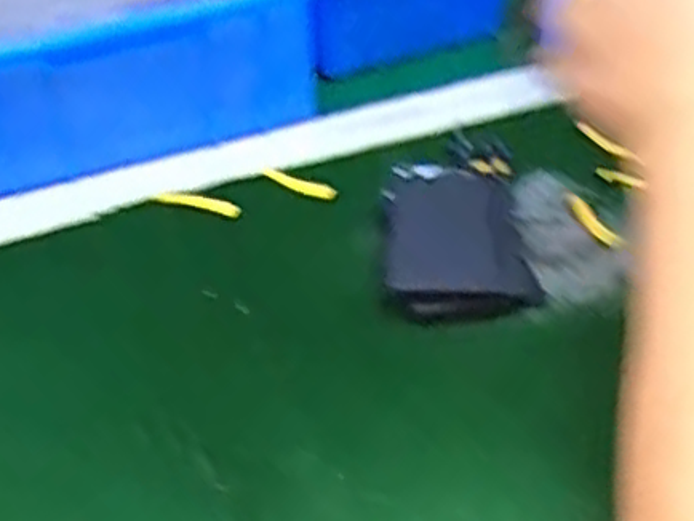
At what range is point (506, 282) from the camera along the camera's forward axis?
1.287ft

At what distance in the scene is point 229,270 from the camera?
0.439m

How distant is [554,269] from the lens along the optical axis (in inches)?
17.12

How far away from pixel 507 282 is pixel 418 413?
6.5cm

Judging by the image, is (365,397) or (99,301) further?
(99,301)

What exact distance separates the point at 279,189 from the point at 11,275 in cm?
13.8

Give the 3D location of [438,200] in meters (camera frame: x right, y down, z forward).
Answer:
(0.042, -0.028, 0.457)

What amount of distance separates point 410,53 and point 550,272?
0.218m

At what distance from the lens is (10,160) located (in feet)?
1.631

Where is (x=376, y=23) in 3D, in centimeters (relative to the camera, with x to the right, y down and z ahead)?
(1.6, -13.7, 56.8)

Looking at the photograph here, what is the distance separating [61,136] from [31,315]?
0.117 meters

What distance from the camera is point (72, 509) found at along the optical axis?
0.338 m

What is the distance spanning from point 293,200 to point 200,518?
193 millimetres

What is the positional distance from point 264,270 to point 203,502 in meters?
0.133

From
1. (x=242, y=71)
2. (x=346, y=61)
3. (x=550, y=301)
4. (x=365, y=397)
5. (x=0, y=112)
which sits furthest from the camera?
(x=346, y=61)

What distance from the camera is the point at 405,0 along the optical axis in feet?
1.871

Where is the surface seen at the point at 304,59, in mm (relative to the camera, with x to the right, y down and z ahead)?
(-24, -109, 528)

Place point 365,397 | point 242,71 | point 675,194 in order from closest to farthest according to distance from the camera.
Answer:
point 675,194 < point 365,397 < point 242,71

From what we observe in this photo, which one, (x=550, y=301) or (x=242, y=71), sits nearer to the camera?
(x=550, y=301)

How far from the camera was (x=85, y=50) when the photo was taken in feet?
1.470

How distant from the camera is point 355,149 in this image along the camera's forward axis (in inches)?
20.74

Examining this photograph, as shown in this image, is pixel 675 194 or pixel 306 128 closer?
pixel 675 194

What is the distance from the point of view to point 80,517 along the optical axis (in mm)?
335
